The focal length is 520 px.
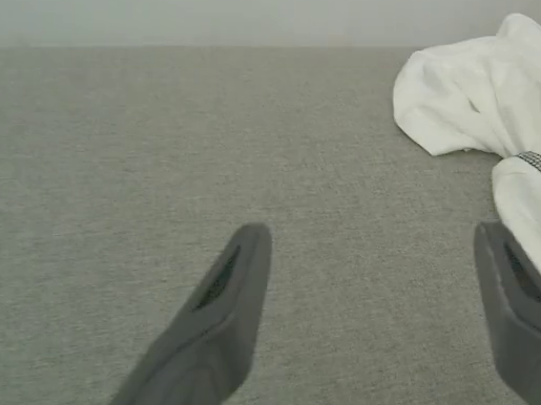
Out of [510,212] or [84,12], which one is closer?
[510,212]

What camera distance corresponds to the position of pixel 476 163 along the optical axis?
28.9 cm

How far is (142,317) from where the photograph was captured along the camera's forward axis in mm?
211

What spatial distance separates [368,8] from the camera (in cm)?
57.3

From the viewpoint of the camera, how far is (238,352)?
0.283 ft

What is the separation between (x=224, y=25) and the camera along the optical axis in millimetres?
566

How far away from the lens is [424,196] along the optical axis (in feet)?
0.870

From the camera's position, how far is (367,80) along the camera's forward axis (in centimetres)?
36.0

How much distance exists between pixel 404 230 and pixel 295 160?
0.072 meters

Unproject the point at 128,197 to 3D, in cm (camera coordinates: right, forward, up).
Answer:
(-6.3, 25.7, 0.3)

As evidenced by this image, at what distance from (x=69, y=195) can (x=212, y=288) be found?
0.607ft

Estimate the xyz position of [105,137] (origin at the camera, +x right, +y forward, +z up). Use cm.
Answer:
(-8.3, 29.2, 3.4)

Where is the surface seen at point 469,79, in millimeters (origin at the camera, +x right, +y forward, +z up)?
(128, 321, 81)

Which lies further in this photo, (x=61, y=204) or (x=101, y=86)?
(x=101, y=86)

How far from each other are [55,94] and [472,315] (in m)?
0.259

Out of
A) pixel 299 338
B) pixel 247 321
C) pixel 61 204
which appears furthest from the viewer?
pixel 61 204

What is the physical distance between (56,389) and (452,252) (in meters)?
0.163

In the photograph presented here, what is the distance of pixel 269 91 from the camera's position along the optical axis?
1.113 feet

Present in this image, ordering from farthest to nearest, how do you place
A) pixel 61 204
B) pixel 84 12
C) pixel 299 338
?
pixel 84 12 > pixel 61 204 > pixel 299 338

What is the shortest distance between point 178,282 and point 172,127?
4.33 inches

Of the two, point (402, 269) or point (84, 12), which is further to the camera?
point (84, 12)

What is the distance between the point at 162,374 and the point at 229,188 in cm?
19.1

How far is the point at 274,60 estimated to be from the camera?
1.230 ft
